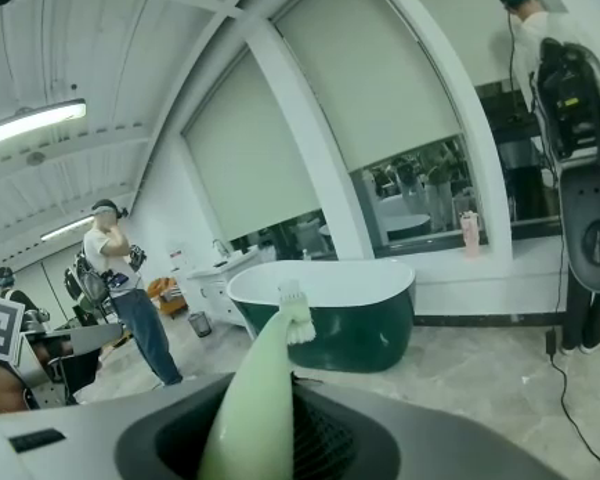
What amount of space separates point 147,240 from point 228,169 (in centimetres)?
382.8

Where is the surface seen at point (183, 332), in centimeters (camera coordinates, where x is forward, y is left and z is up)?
(249.1, 166.1, -132.1)

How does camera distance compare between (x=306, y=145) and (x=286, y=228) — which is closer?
(x=306, y=145)

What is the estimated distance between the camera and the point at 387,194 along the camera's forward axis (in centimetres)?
160.8

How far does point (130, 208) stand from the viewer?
13.641 ft

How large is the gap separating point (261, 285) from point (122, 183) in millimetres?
3916

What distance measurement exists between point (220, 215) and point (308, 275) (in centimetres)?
149.2

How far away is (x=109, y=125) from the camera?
1.768 m

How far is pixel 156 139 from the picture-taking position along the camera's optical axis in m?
2.395

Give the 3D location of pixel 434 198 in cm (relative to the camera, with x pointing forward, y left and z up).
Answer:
(143.8, -97.6, 31.5)

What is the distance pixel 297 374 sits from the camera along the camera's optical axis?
1220mm

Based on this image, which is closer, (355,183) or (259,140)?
(355,183)

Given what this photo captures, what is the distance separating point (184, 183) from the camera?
96.82 inches

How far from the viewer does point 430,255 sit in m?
1.388

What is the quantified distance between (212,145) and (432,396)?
2.818 meters

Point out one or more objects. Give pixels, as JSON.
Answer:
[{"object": "pale green cleaning brush", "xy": [252, 447]}]

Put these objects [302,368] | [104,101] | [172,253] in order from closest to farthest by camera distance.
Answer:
[302,368]
[104,101]
[172,253]

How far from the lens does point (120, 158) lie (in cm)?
255.3
